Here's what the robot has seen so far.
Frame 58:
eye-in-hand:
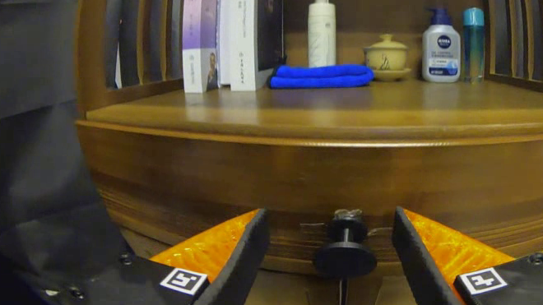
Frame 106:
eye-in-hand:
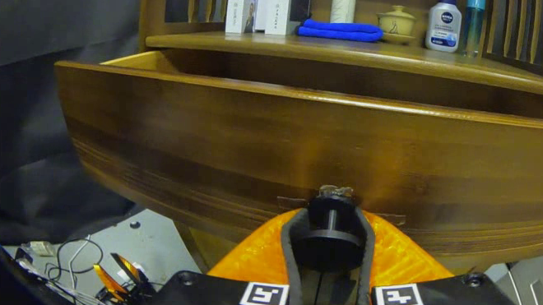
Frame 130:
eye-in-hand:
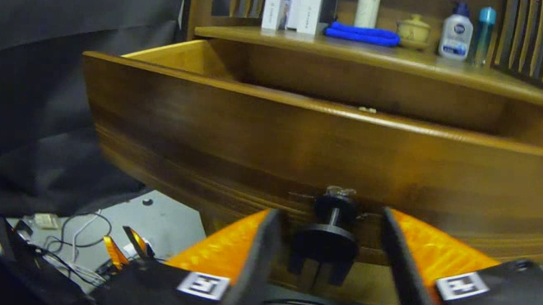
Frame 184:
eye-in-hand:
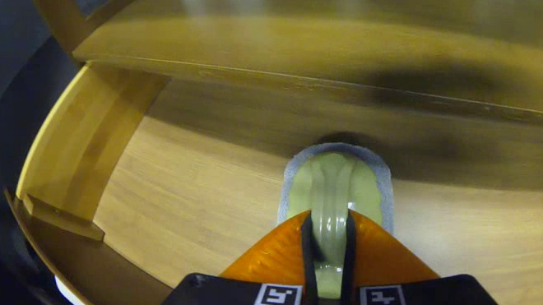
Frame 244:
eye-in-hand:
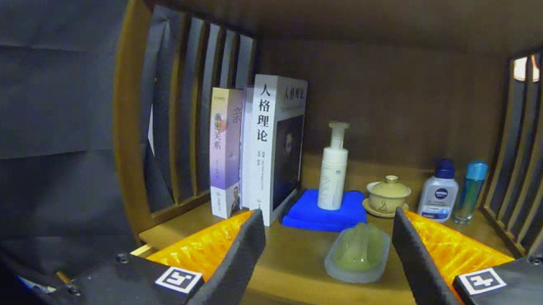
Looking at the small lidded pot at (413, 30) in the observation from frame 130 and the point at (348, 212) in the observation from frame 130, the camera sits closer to the point at (348, 212) in the observation from frame 130.
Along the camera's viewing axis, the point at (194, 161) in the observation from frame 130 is 7 inches out.
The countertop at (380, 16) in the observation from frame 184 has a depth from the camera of 5 inches.
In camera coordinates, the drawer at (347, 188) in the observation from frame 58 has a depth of 7 inches.
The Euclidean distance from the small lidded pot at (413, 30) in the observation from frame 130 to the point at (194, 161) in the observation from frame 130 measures 19 inches.
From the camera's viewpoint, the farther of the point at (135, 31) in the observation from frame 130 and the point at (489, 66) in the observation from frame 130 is the point at (135, 31) in the observation from frame 130.
